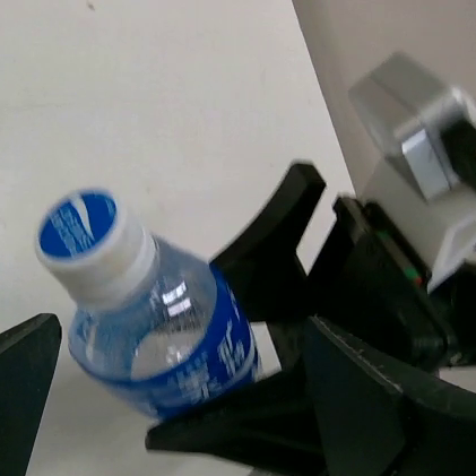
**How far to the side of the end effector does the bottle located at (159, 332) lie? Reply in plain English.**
For the bottle located at (159, 332): 0.3 in to the left.

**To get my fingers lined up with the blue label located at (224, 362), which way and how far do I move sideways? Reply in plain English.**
Should be 0.7 in to the right.

